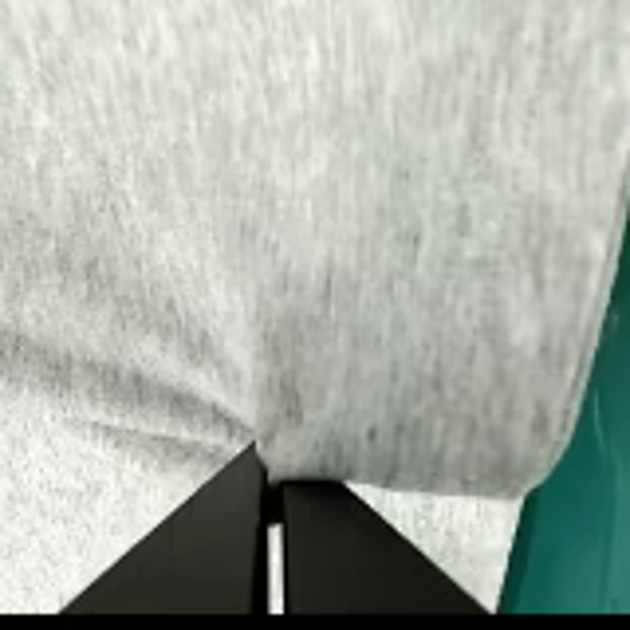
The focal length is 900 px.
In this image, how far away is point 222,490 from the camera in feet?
0.459

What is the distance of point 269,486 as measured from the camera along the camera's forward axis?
0.149 meters

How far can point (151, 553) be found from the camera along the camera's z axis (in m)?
0.117

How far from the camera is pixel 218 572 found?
0.369 ft

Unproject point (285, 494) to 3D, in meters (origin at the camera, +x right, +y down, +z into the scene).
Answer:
(-0.005, 0.028, 0.142)

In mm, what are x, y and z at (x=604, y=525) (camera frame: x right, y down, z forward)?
(70, 52, 228)

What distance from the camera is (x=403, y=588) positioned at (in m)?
0.108

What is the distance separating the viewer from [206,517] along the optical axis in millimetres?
129

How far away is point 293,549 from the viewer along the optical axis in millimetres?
123

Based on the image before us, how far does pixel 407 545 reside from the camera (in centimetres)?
12.2

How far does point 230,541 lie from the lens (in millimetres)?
122

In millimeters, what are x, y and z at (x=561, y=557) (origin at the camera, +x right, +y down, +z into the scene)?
(62, 61, 235)
